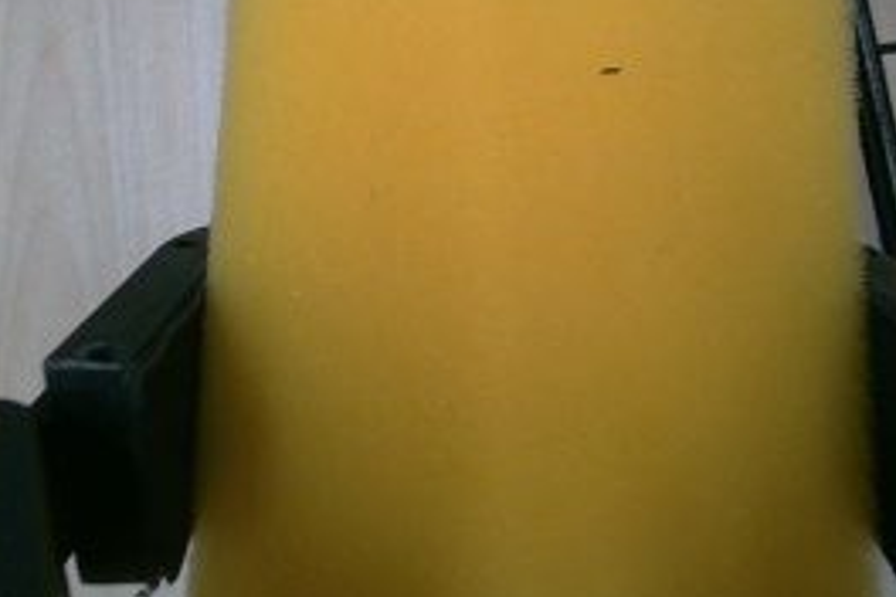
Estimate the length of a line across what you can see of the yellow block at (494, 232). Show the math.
Physical span: about 6.0 cm
Endpoints: (215, 232), (853, 232)
Span in the image = 853 - 215 = 638 px
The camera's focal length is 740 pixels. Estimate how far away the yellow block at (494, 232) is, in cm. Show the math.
Distance = focal length * physical span / span in the image = 740 * 6.0 / 638 = 7.0 cm
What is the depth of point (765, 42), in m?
0.069
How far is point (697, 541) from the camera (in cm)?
6.4
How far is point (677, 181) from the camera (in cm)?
6.7
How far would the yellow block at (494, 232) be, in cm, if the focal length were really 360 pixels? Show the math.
Distance = focal length * physical span / span in the image = 360 * 6.0 / 638 = 3.4 cm
